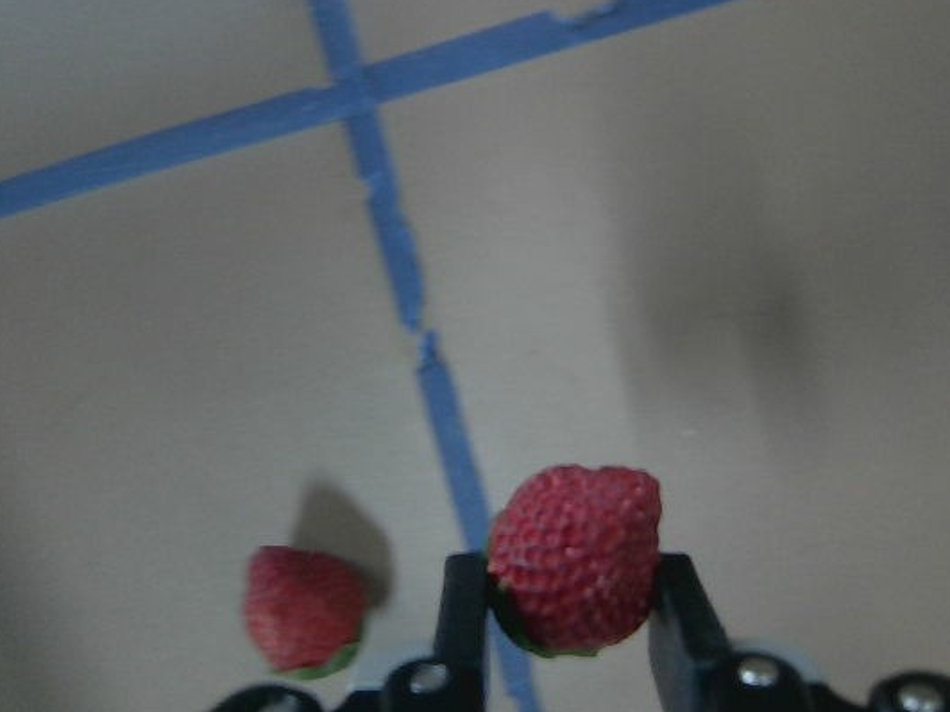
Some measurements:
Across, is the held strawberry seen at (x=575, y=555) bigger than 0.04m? nope
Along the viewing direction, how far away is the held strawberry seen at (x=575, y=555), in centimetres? 13.5
